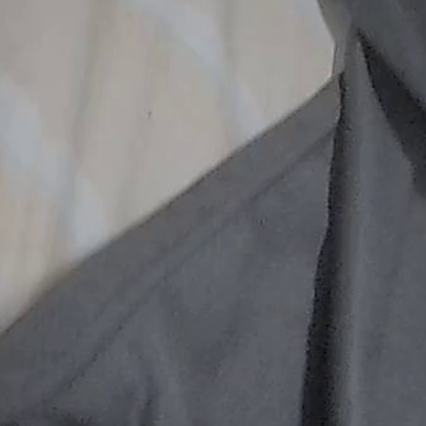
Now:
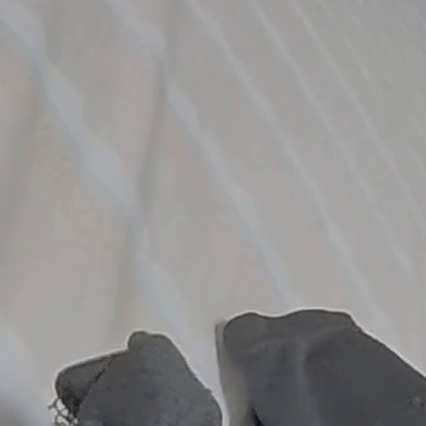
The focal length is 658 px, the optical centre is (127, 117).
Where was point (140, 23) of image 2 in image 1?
out of view
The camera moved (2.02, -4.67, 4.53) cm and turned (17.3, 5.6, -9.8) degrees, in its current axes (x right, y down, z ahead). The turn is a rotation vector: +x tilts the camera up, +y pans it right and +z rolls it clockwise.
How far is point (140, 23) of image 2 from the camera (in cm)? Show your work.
Match in image 1: out of view, so can't triangulate
Estimated depth: about 30.6 cm
